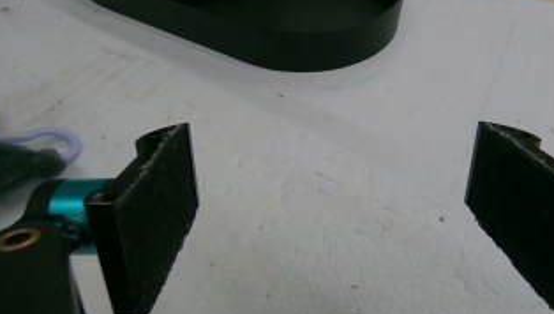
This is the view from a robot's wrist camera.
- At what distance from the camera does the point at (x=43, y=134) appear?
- 22.7 centimeters or so.
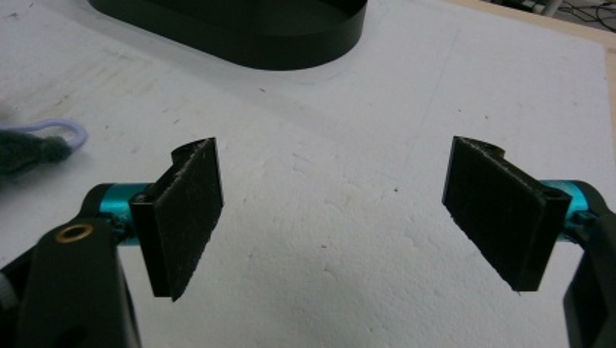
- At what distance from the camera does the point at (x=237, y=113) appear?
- 21.8 centimeters or so.
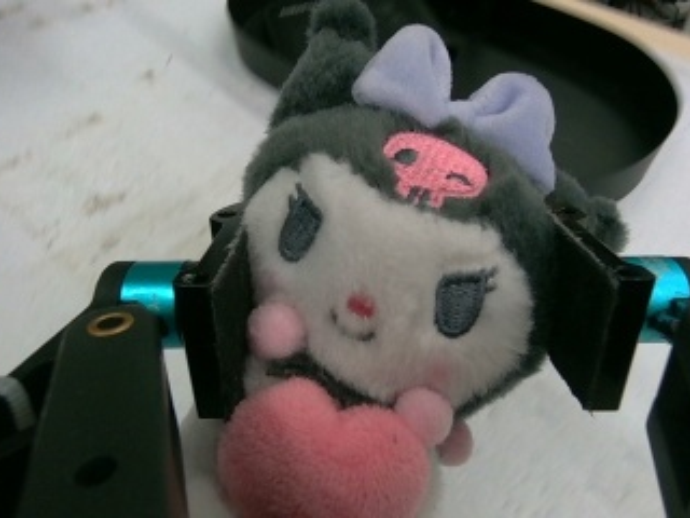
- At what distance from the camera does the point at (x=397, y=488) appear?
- 7.4 centimeters or so.
